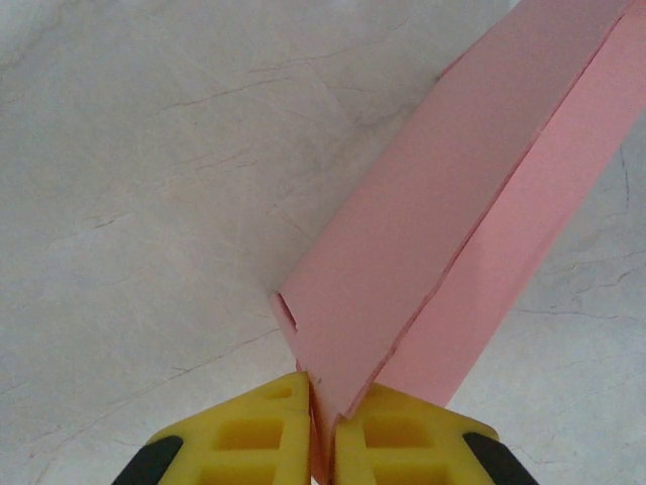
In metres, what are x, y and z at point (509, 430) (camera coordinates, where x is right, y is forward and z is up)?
(0.113, 0.231, -0.110)

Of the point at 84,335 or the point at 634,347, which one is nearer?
the point at 84,335

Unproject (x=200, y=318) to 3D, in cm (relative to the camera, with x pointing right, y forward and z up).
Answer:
(-5.7, 19.4, -3.7)

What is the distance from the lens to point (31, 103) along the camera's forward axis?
177 millimetres

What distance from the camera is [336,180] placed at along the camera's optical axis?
0.207 metres

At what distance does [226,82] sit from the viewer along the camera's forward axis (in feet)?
0.639

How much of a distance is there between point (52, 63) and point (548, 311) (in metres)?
0.292

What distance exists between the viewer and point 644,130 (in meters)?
0.248

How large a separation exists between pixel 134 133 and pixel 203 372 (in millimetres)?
120

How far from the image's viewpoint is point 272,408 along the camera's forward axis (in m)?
0.072

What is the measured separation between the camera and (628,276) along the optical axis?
0.811ft

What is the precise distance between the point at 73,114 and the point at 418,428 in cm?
19.5

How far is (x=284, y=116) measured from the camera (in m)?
0.201

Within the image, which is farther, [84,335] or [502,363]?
[502,363]

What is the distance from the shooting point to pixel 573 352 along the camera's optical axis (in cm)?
24.0

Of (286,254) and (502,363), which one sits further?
(502,363)

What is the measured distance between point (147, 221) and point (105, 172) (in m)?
0.030

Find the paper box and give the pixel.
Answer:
(444, 222)
